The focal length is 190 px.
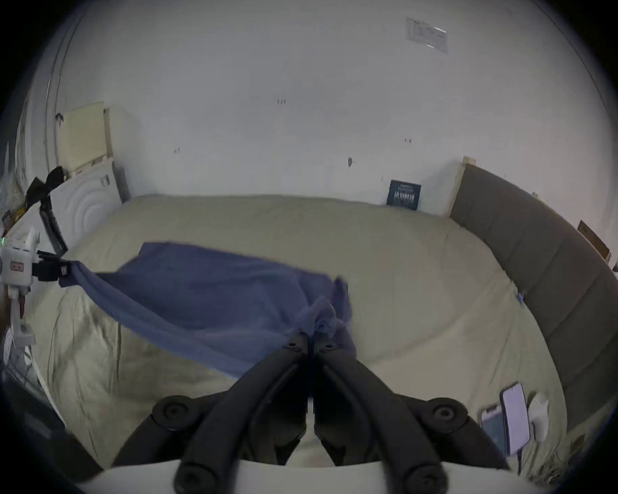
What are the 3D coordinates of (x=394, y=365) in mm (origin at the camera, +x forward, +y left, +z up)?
(267, -147, -203)

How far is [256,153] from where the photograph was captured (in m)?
0.86

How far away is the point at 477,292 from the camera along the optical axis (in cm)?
37.6

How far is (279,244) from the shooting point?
55.7 centimetres

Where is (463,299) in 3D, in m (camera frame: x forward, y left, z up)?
(0.366, -0.386, -0.130)

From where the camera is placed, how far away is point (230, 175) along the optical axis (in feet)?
3.08

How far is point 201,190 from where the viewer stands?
1.00 meters

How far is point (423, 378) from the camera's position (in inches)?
9.43

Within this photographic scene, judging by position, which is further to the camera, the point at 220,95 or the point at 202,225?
the point at 220,95

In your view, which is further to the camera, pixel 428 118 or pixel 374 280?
pixel 428 118

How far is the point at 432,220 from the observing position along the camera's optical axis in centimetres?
76.1

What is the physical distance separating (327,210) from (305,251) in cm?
31.8

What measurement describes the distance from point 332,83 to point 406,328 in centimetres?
95.5

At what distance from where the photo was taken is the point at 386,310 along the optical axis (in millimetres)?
366

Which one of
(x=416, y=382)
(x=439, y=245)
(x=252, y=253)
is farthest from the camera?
(x=439, y=245)

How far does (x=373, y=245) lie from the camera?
0.57m

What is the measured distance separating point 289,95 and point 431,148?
72.6cm

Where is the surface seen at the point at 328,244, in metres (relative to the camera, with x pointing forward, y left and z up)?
(0.568, -0.057, 0.009)

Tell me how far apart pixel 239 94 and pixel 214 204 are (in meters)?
0.56

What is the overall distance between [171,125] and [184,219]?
0.67 meters

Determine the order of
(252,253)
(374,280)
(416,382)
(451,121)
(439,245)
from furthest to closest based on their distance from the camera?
(451,121) > (439,245) > (252,253) > (374,280) > (416,382)

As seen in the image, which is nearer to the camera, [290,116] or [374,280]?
[374,280]

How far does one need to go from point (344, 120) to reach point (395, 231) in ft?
1.82
